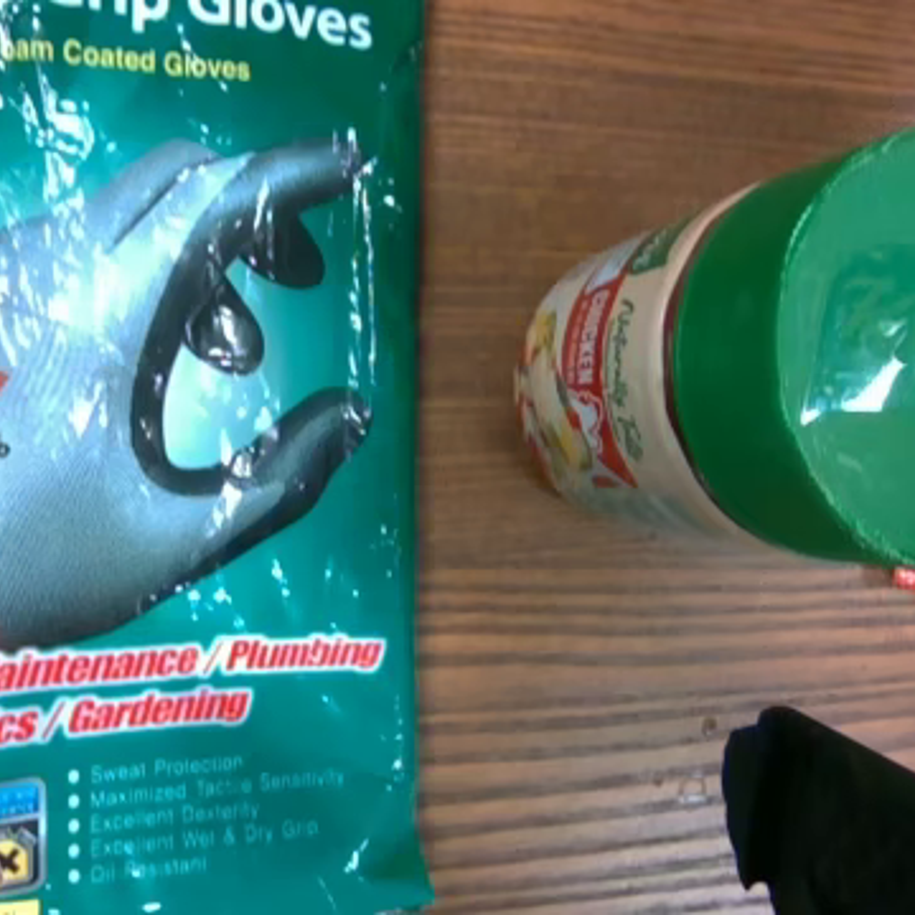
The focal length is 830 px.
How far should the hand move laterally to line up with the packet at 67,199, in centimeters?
Approximately 5.3 centimeters left.
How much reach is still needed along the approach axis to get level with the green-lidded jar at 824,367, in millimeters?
39 millimeters from the fingertips.
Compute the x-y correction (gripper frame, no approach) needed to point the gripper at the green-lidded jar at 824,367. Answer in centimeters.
Go 6.7 centimeters right and 3.3 centimeters up.
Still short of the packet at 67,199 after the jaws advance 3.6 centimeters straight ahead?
Yes.
